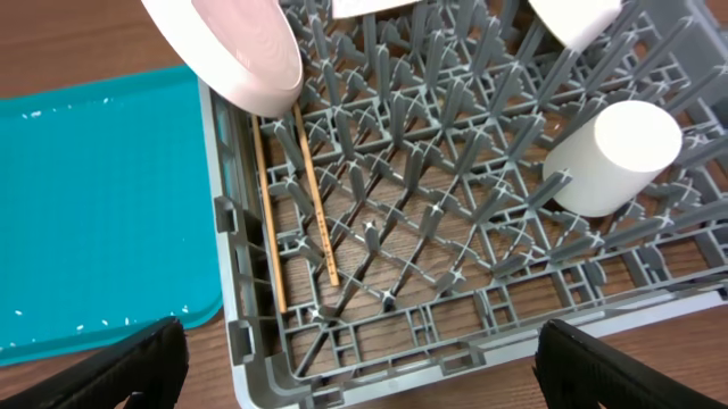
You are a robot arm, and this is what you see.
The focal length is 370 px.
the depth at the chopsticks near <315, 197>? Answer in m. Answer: 0.361 m
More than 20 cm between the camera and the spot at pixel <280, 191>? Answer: Yes
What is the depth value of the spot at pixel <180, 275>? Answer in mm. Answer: 372 mm
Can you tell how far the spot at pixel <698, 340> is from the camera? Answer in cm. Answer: 31.5 cm
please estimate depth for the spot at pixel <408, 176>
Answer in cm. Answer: 34.6 cm
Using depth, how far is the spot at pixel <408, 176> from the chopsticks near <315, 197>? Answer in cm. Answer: 9.2 cm
